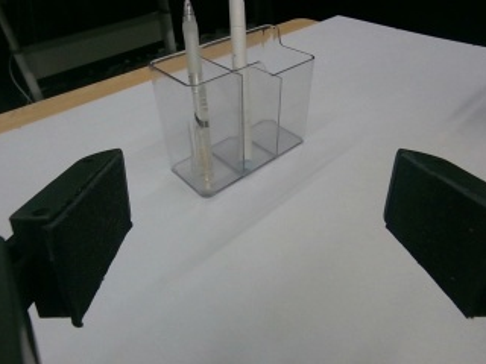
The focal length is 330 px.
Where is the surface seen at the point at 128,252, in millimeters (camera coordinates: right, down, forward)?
(-84, 52, 239)

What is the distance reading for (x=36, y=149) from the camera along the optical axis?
0.34 m

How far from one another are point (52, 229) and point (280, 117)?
243mm

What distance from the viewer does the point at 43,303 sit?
72 millimetres

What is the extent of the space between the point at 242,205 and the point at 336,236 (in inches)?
3.06

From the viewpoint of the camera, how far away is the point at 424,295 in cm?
20.8

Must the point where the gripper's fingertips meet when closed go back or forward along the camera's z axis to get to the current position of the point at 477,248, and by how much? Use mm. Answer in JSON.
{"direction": "back", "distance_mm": 41}

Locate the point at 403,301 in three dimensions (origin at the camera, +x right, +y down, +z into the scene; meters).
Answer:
(0.099, 0.074, 0.205)

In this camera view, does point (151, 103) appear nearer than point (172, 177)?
No

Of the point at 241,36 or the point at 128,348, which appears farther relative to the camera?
the point at 241,36

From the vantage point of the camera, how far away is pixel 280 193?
0.28 meters

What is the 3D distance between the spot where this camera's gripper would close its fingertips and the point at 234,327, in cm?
11.9

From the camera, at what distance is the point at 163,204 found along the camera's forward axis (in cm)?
27.7

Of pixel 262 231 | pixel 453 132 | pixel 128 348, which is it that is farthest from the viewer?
pixel 453 132

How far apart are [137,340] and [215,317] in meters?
0.05

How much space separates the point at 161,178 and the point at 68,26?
197.9 cm

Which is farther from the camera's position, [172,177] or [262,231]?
[172,177]

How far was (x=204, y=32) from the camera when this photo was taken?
258.9cm

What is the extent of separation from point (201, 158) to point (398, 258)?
159 mm

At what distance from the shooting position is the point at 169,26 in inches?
71.48

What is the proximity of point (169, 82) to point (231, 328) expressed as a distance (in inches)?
6.59

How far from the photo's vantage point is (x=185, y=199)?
281mm

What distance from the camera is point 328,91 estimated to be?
42.2 centimetres

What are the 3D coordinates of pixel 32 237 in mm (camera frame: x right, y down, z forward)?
(-43, 11, 66)

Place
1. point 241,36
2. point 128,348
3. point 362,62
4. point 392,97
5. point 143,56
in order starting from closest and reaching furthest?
point 128,348 < point 241,36 < point 392,97 < point 362,62 < point 143,56

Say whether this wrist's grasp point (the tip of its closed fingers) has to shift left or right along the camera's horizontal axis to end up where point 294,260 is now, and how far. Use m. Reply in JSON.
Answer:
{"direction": "right", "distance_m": 0.028}

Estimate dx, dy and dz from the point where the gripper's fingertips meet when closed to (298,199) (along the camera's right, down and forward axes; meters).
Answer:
(0.039, 0.012, 0.165)
